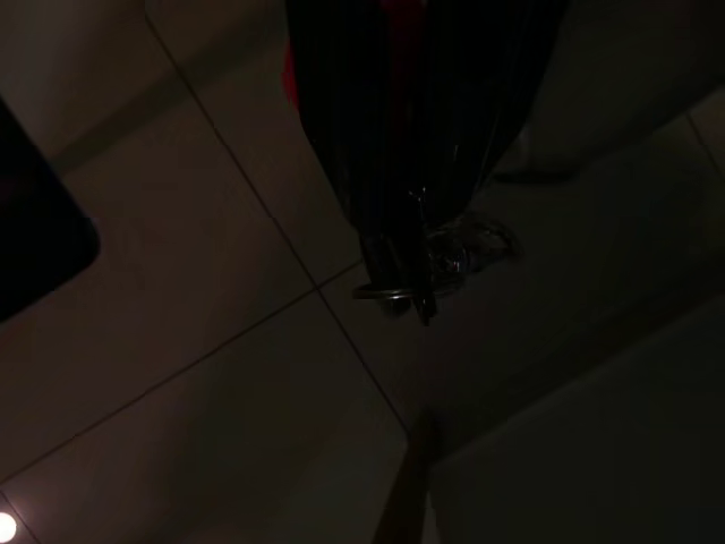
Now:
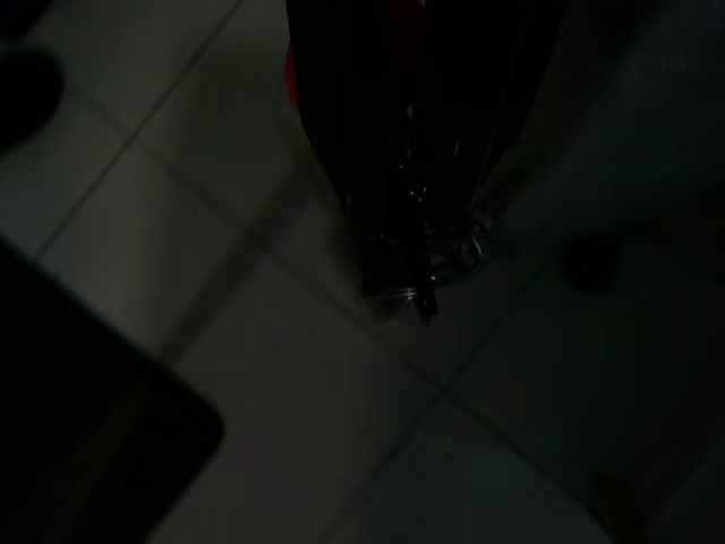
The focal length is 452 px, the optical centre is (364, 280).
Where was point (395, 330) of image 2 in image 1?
[285, 208]
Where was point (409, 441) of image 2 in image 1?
[268, 321]
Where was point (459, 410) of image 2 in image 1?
[324, 306]
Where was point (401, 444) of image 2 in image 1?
[260, 322]
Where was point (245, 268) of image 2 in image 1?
[148, 96]
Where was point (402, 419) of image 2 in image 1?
[267, 298]
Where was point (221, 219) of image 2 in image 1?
[135, 35]
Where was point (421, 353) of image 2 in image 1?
[304, 238]
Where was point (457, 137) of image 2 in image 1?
on the gripper
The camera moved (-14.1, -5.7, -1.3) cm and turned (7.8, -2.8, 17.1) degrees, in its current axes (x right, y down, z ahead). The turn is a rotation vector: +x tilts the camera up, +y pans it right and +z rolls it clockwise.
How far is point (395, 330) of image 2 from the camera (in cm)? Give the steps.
Match in image 1: (285, 208)
Lens distortion: small
Without the rotation = (285, 208) rotated by (-7.8, 2.8, -17.1) degrees = (300, 292)
Shift in x = 300 − 395 = -95 px
Pixels from centre = 300 − 364 = -64 px
Depth = (focal length × move right − pixels from centre × move ahead) / shift = (452 × (-14.1) − (-64) × (-1.3)) / (-95) = (-6373.2 − 83.2) / (-95) = -6456.4 / (-95) = 68.0 cm
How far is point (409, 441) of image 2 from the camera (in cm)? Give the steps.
Match in image 1: (268, 321)
Lens distortion: small
Without the rotation = (268, 321) rotated by (-7.8, 2.8, -17.1) degrees = (314, 407)
Shift in x = 314 − 409 = -95 px
Pixels from centre = 314 − 364 = -50 px
Depth = (focal length × move right − pixels from centre × move ahead) / shift = (452 × (-14.1) − (-50) × (-1.3)) / (-95) = (-6373.2 − 65) / (-95) = -6438.2 / (-95) = 67.8 cm
